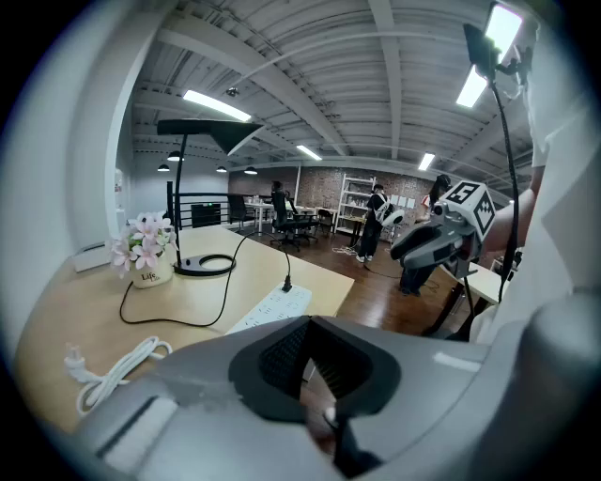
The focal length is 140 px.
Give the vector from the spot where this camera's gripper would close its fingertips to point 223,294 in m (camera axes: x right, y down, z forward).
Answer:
(-0.223, 0.087, 0.230)

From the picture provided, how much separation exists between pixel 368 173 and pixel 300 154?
93.70 inches

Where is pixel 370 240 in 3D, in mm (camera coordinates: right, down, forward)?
(1217, -28, 2413)

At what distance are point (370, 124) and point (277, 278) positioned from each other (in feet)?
11.419

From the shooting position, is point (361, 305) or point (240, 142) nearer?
point (240, 142)

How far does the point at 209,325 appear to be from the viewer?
0.789 feet

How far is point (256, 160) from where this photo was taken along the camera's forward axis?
5036mm

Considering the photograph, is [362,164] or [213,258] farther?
[362,164]

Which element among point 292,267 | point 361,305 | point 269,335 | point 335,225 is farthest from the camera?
point 335,225

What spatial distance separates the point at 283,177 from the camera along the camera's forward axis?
5020 millimetres

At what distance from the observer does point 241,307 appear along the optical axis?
0.310 m

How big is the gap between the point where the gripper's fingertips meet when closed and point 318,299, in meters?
0.297

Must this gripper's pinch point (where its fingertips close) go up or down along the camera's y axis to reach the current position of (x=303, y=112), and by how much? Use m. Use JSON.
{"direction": "up", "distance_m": 2.275}

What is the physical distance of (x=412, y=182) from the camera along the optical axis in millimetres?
3317

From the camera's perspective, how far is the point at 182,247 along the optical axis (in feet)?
1.753

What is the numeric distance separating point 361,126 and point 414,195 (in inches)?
97.42

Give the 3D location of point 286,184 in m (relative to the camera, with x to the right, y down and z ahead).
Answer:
(-0.593, -2.157, 5.029)

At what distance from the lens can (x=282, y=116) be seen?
2503 millimetres

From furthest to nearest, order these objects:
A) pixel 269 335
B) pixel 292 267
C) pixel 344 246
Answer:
pixel 344 246, pixel 292 267, pixel 269 335

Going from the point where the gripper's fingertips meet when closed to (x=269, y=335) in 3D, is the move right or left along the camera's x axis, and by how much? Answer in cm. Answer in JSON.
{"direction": "left", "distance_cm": 2.6}

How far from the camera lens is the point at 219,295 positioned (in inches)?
13.11

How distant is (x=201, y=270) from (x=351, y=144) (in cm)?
394.0

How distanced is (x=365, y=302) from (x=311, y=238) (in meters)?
2.076

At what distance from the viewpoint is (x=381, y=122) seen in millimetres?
2084

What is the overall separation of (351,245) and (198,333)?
3.105m

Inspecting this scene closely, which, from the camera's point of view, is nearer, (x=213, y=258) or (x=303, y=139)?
(x=213, y=258)

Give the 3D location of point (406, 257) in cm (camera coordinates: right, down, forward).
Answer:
(15.6, 2.3, 18.6)
